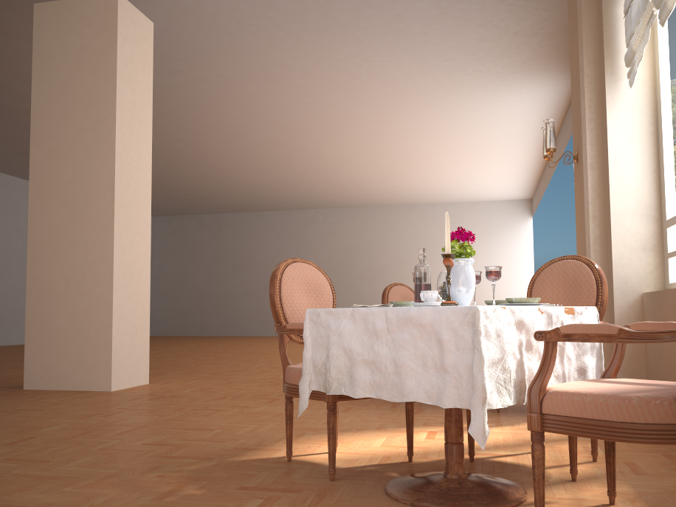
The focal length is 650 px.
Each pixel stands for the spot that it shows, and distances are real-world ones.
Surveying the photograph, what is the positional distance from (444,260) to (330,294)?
111 centimetres

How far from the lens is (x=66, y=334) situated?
5.81 meters

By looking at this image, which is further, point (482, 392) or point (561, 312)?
point (561, 312)

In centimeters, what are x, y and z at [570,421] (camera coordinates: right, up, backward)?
(66, -47, -185)

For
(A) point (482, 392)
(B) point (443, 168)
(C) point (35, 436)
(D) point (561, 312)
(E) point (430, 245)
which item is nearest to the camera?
(A) point (482, 392)

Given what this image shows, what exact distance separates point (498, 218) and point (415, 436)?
54.6ft

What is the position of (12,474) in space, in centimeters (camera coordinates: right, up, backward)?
(-136, -92, -269)

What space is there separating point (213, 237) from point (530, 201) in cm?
997

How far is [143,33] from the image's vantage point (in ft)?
21.1

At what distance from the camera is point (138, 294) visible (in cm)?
617

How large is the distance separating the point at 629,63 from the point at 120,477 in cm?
443

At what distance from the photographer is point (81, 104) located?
5.99m

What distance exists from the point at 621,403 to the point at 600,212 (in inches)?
145

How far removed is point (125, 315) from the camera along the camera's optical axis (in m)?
5.93

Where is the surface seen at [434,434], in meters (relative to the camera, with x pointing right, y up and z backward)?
(0.53, -0.99, -3.56)

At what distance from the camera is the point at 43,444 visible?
331 centimetres

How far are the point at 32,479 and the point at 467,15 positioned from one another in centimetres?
659

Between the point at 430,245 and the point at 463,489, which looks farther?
the point at 430,245

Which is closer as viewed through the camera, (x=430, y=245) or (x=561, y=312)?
(x=561, y=312)

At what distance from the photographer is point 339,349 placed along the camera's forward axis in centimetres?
232

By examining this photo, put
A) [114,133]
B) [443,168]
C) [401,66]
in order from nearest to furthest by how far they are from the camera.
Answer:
[114,133]
[401,66]
[443,168]

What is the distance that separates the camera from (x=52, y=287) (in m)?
5.89

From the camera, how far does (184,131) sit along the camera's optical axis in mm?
11909
